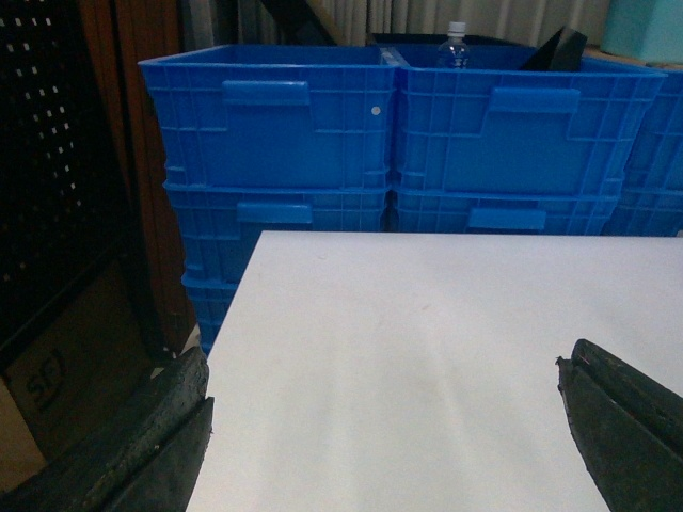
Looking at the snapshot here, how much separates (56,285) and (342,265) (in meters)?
0.624

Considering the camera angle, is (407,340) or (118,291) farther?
(118,291)

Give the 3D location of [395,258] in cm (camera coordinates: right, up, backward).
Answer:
(5.4, 1.0, -53.6)

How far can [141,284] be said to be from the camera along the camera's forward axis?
3.532ft

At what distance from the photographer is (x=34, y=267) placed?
0.767m

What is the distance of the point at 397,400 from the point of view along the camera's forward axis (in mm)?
346

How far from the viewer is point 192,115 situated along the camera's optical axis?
527 mm

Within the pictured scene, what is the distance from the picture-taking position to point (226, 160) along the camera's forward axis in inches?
21.91

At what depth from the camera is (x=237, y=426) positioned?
0.321 m

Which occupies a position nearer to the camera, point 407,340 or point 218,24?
point 407,340

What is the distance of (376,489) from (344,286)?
243 mm

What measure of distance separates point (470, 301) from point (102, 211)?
0.825m

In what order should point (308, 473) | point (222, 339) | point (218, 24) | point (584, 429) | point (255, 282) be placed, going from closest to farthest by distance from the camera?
point (584, 429) < point (308, 473) < point (222, 339) < point (255, 282) < point (218, 24)

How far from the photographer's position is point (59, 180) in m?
0.810

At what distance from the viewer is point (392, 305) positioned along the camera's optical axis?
46.0 cm

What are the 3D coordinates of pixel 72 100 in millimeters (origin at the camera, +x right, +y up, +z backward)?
(-533, 317, -819)

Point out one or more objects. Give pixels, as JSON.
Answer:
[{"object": "clear bottle", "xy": [455, 43]}]

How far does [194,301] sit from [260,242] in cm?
19.1
